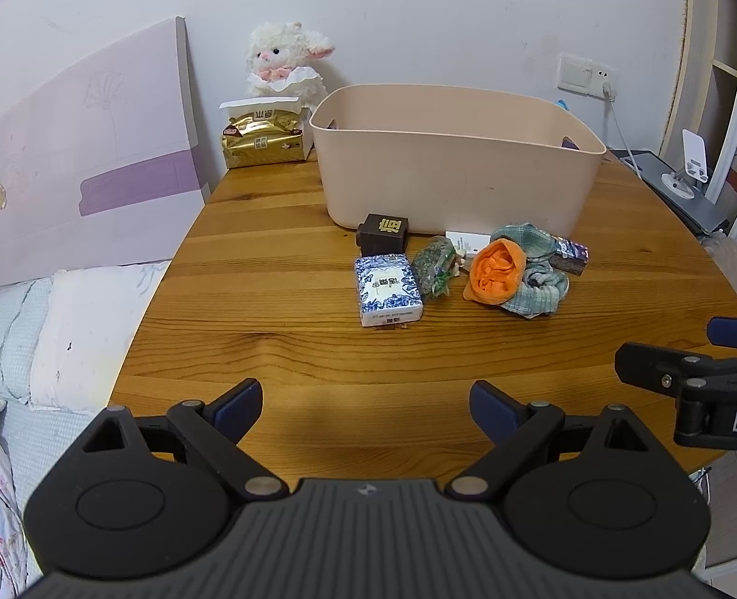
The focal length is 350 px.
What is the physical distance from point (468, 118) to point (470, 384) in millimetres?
357

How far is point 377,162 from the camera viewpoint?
28.6cm

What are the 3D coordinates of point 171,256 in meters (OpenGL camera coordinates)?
(-0.470, 0.102, -0.743)

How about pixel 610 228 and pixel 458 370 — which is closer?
pixel 458 370

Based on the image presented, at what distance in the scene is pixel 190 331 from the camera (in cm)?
28.4

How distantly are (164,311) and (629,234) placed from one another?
0.546 m

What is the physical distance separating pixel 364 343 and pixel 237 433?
16.2cm

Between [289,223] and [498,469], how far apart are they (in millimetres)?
361

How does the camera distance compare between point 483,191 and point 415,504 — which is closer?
point 415,504

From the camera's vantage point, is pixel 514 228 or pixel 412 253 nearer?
pixel 514 228

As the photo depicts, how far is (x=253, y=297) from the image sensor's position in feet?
1.012

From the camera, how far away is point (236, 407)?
4.50 inches

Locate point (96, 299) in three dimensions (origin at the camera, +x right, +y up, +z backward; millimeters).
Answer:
(-679, -1, -685)

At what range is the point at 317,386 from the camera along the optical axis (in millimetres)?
245

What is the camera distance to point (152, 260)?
0.747m

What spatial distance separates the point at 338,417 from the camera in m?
0.227

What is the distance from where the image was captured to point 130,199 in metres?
0.637

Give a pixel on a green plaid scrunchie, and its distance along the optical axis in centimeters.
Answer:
(539, 279), 27.6 centimeters
